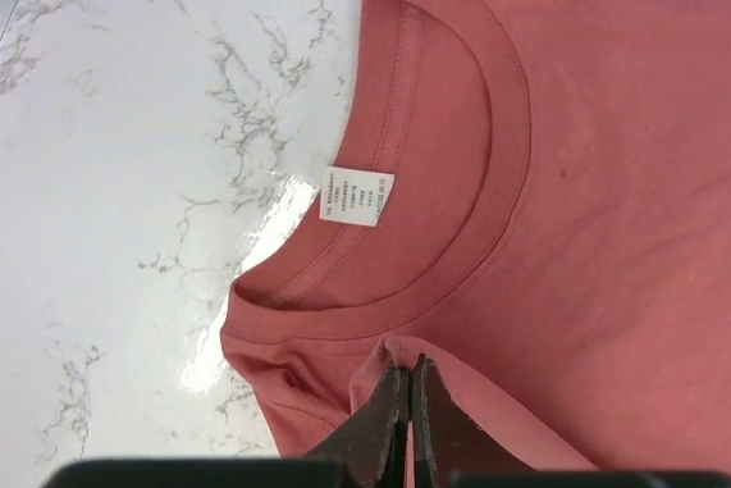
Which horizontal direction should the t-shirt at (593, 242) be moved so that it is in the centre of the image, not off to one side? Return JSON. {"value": "left"}
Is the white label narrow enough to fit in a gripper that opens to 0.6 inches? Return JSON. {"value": false}
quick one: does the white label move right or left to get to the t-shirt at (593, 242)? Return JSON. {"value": "right"}
